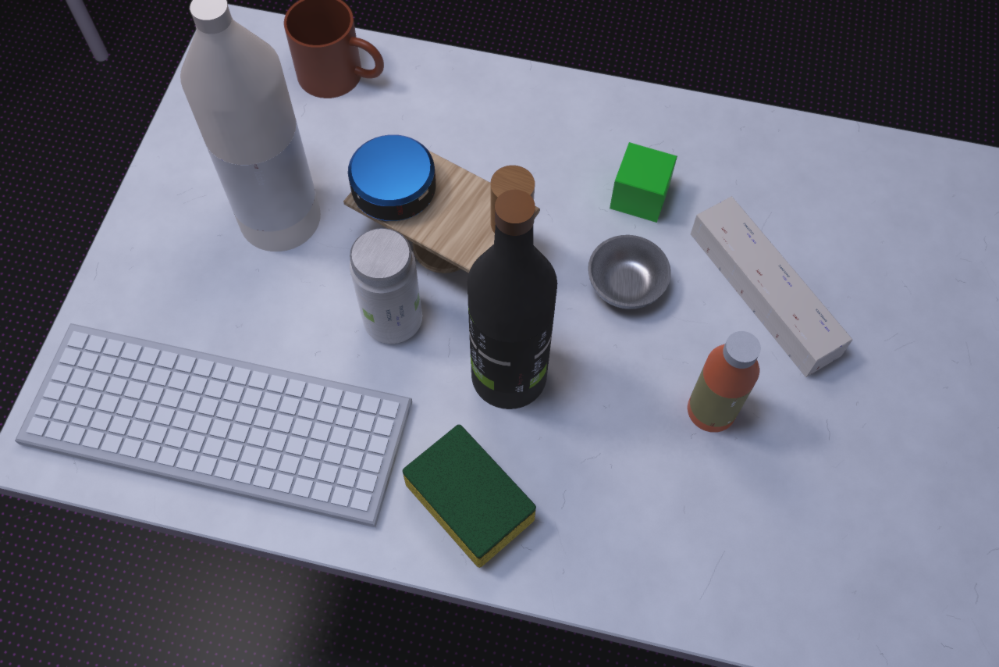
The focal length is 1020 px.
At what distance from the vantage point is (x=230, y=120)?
0.891 metres

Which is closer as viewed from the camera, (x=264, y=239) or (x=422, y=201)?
(x=422, y=201)

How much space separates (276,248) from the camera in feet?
3.552

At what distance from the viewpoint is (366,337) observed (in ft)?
3.422

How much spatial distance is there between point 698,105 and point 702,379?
39.2cm

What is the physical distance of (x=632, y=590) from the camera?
93.0 cm

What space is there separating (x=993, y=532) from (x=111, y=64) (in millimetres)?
1852

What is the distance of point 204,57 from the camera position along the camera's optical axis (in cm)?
85.5

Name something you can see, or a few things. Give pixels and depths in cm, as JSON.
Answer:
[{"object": "mug", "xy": [332, 59], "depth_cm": 112.7}, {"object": "bottle", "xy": [511, 308], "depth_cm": 83.3}]

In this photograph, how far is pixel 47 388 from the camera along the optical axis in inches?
39.25

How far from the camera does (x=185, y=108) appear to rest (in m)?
1.173

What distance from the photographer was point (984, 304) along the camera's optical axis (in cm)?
106.4

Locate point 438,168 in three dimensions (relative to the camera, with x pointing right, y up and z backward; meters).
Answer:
(-0.062, 0.168, -1.040)

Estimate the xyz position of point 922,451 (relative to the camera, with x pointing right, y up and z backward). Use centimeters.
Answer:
(41.0, -11.4, -99.2)

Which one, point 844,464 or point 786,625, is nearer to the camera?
point 786,625

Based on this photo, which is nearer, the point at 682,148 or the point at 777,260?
the point at 777,260

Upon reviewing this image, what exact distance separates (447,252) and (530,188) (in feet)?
0.353

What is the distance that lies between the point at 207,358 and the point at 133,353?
0.074 m
